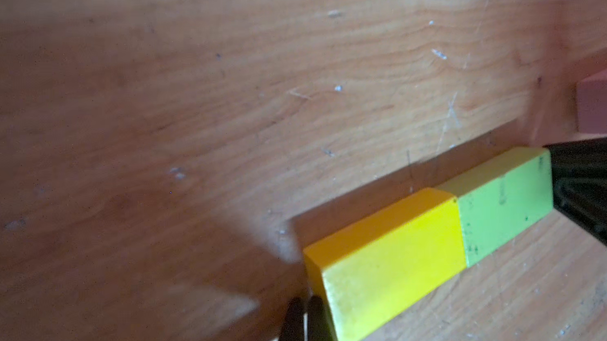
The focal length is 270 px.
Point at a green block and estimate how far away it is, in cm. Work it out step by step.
Position in the image: (503, 191)
Endpoints: (485, 162), (519, 232)
Apparent span = sqrt((519 - 485)^2 + (232 - 162)^2) = 78 px
Actual span: about 3.1 cm
Depth = focal length * actual span / apparent span = 270 * 3.1 / 78 = 10.7 cm
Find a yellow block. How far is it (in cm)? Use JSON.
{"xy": [375, 266], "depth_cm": 8.7}
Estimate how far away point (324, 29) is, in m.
0.087
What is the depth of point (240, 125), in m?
0.079
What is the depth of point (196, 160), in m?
0.075
